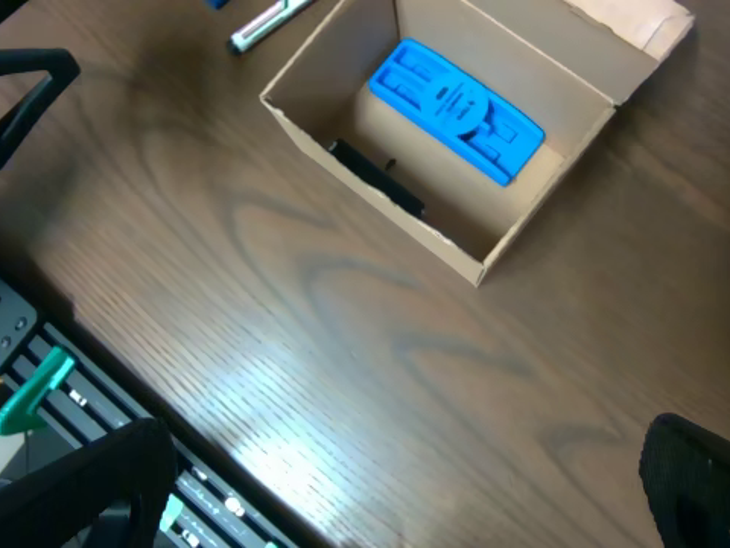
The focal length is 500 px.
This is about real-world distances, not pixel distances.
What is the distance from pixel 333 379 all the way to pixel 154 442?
0.313m

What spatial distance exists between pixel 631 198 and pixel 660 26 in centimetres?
13.5

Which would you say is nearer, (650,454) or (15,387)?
(650,454)

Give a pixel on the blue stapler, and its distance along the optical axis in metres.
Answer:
(453, 111), 0.385 metres

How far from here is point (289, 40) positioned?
45.0cm

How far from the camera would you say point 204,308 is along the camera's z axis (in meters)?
0.428

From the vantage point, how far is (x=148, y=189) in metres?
0.452

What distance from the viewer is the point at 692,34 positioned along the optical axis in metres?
0.391

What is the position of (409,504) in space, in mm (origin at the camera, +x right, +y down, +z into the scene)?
(35, 177, 378)

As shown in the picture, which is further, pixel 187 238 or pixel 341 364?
pixel 187 238

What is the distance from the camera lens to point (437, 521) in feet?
1.223

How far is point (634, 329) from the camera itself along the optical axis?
1.205 ft

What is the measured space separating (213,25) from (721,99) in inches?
17.66

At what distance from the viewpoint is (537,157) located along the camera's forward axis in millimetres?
393

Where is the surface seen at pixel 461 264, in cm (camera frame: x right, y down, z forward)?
(6.6, -0.7, 33.2)

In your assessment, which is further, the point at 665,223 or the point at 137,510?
the point at 665,223

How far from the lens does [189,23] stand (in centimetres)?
46.9

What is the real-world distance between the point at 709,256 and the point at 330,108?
326 mm
